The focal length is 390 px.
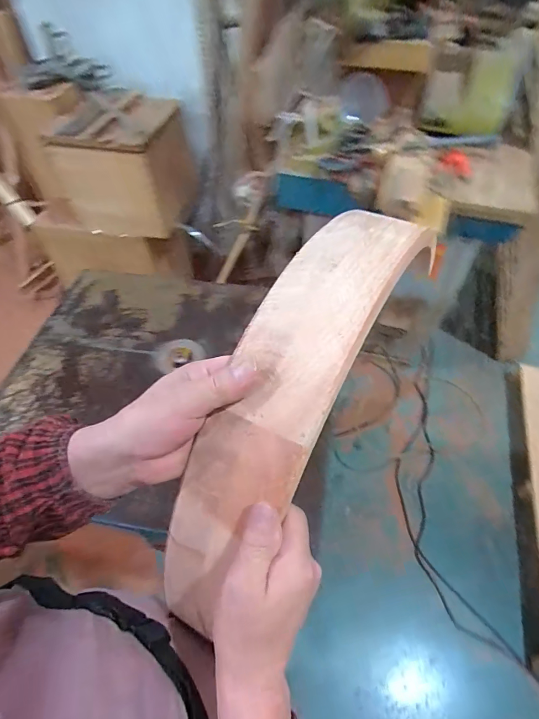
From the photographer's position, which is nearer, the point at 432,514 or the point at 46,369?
the point at 46,369

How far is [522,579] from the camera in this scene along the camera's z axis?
118.0cm

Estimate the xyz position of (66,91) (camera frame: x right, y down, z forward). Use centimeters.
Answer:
(-73.9, -96.5, 158.3)

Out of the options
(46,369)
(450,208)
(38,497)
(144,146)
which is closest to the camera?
(38,497)

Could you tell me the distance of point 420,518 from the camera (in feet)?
4.647

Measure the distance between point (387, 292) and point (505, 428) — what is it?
1539mm

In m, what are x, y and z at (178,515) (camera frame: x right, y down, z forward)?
(-0.074, 0.129, 0.314)

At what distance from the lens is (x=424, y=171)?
3.672ft

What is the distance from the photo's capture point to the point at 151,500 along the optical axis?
62.5 centimetres

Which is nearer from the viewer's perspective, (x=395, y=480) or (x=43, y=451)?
(x=43, y=451)

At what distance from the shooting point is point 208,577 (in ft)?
1.002

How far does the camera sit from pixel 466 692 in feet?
3.302

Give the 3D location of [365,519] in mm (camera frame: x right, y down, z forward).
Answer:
(361, 609, 1417)

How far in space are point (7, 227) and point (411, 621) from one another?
2.845 metres

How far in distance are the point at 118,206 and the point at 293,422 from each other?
1402mm

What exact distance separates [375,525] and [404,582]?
0.698 feet

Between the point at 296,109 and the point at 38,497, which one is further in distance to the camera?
the point at 296,109

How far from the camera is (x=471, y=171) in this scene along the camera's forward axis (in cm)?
117.9

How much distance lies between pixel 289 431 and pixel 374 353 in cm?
155.5

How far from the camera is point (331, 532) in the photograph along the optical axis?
142.4 centimetres

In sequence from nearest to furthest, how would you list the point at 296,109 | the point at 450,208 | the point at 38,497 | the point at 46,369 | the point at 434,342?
the point at 38,497 < the point at 46,369 < the point at 450,208 < the point at 296,109 < the point at 434,342

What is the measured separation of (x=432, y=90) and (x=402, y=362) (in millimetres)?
1006

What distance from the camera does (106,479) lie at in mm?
302
